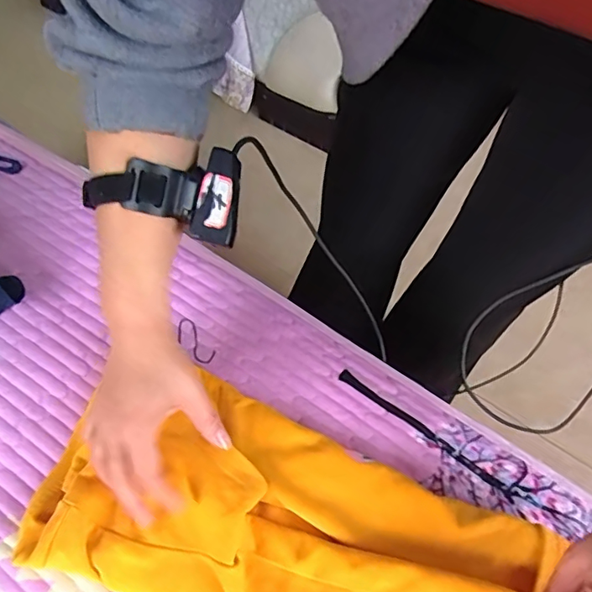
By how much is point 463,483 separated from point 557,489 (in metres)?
0.098

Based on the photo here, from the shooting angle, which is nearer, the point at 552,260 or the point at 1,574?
the point at 1,574

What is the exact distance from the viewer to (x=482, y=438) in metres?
0.510

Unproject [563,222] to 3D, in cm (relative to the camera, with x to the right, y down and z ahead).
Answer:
(26.2, -6.9, 54.9)

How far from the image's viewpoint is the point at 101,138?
1.132ft

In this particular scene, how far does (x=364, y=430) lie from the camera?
1.609 ft

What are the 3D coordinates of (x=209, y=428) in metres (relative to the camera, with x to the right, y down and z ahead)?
(-0.069, 0.105, 0.397)

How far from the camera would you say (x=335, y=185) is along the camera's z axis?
0.676 metres

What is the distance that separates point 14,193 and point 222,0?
395mm

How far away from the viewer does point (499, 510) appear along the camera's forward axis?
1.520 ft

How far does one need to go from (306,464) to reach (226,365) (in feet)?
0.420

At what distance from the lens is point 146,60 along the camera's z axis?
1.050 feet

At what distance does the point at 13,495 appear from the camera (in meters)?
0.421

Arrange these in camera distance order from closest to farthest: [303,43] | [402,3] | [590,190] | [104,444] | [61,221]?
[402,3], [104,444], [590,190], [61,221], [303,43]

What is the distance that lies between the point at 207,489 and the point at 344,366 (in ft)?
0.629

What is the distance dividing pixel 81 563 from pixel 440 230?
0.551 meters

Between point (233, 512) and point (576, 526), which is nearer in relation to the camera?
point (233, 512)

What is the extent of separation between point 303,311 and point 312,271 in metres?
0.324

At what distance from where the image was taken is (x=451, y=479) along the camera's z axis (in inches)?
18.68

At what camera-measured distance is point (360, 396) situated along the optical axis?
503 millimetres

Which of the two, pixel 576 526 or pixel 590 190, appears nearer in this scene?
pixel 576 526

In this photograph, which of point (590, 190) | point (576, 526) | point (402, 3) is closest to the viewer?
point (402, 3)

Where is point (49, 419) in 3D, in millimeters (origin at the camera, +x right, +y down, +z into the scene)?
(-230, 116, 458)
